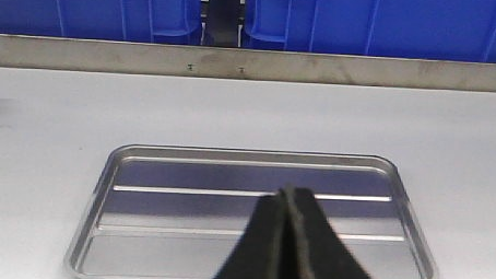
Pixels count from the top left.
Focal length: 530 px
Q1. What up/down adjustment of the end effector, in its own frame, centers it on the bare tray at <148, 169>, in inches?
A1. 5.4 inches down

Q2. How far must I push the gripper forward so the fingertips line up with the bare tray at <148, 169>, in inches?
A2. 10.8 inches

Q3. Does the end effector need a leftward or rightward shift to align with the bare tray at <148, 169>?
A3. left

